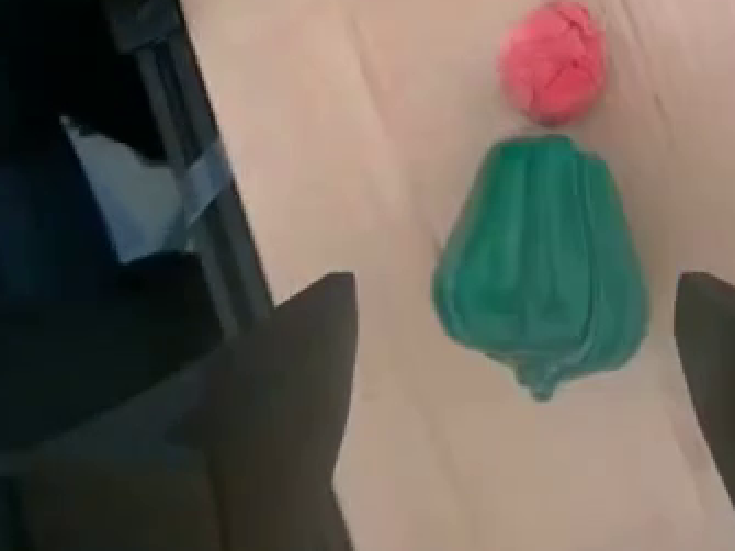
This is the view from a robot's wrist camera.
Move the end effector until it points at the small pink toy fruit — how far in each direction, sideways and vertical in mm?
Right by 11 millimeters, then up by 21 millimeters
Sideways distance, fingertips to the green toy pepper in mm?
Right by 7 millimeters
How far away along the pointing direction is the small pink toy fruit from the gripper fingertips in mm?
74 millimeters
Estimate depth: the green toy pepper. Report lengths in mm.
151 millimeters
